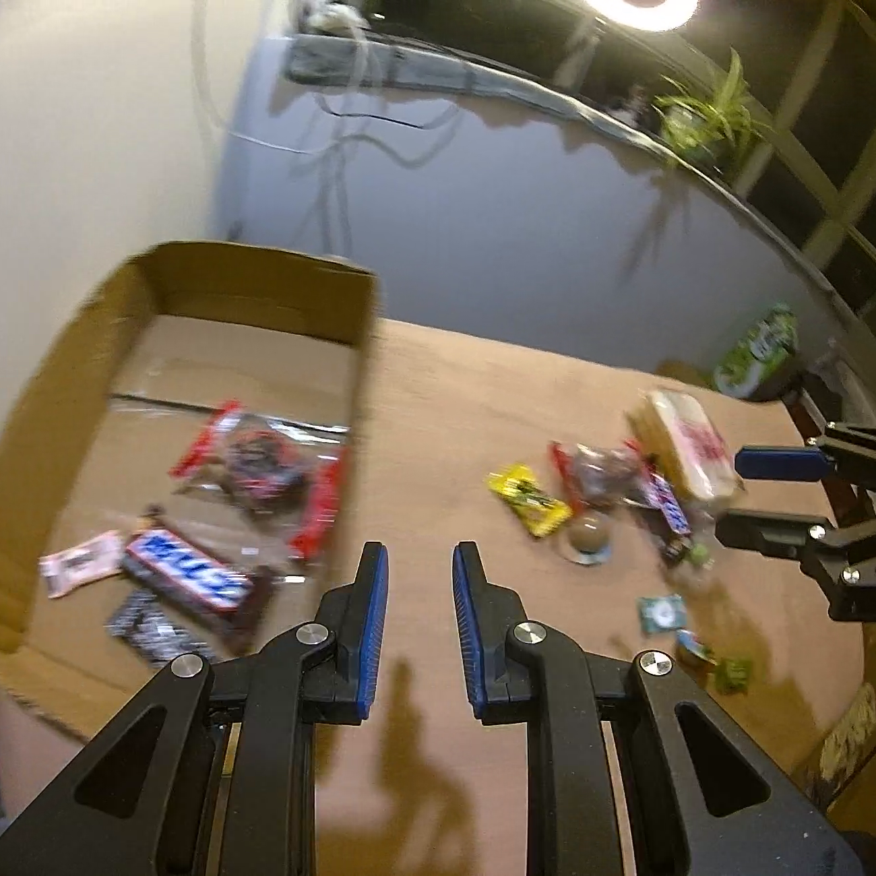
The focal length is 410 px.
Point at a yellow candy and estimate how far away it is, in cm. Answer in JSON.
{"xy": [542, 512], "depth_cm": 23.3}
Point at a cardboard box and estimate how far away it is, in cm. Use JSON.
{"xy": [190, 327], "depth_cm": 24.7}
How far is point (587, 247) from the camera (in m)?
0.620
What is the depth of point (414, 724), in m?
0.160
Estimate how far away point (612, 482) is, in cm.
23.4
